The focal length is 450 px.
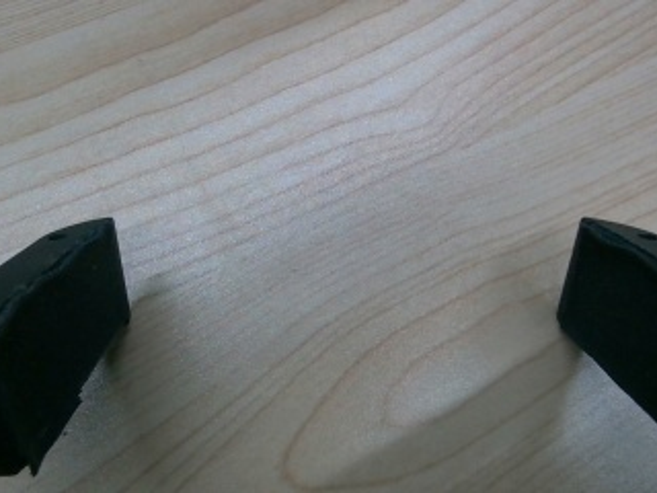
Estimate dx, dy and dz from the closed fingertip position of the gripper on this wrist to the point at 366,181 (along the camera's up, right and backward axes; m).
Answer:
(0.018, 0.004, 0.000)

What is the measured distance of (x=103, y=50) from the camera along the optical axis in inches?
4.80

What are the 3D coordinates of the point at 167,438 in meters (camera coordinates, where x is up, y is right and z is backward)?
(-0.039, -0.032, -0.088)

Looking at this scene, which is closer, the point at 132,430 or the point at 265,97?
the point at 132,430

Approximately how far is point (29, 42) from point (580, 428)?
6.63 inches

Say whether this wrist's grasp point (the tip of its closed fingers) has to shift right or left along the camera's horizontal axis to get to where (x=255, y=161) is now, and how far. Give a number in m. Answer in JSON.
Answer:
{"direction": "left", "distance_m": 0.024}

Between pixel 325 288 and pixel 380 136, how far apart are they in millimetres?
44

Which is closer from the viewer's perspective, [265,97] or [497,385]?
[497,385]

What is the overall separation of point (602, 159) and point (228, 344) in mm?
106

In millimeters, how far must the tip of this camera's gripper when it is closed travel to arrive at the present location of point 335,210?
12

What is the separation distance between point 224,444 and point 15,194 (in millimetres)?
78

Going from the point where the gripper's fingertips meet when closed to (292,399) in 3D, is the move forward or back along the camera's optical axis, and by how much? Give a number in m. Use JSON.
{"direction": "back", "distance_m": 0.020}

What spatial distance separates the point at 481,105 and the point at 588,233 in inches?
2.22

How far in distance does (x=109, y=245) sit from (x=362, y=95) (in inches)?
3.03

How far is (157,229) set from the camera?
104mm

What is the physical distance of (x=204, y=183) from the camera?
10.9 cm

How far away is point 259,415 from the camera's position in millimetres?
91

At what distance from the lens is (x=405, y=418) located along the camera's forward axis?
0.092 metres

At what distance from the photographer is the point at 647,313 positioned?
70mm

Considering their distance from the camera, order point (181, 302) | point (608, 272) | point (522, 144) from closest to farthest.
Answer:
point (608, 272)
point (181, 302)
point (522, 144)

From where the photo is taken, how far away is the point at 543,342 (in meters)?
0.100

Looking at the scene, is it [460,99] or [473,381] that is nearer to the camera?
[473,381]

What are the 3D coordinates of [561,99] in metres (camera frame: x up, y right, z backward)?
(0.041, 0.064, -0.125)

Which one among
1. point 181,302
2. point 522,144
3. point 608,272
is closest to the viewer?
point 608,272

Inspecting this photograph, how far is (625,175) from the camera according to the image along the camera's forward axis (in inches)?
4.62

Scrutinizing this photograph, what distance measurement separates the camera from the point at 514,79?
5.00 inches

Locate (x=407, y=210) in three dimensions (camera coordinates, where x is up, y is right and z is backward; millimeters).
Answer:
(9, 19, -110)
